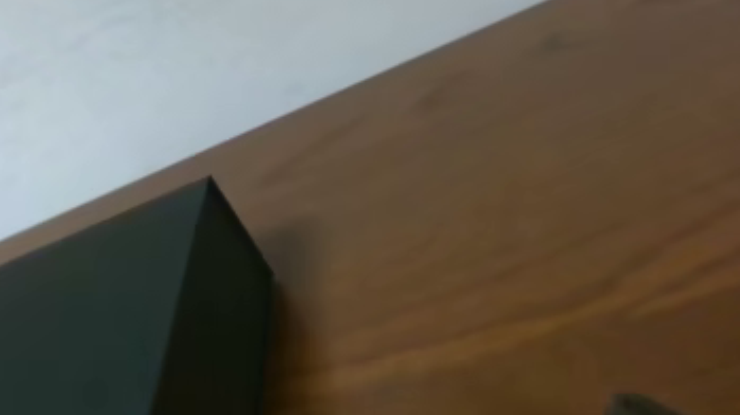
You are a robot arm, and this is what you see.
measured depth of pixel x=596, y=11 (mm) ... 521
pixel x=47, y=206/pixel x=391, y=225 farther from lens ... pixel x=47, y=206
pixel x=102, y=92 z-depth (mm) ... 617
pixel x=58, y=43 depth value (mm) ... 590
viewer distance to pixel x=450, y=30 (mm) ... 596
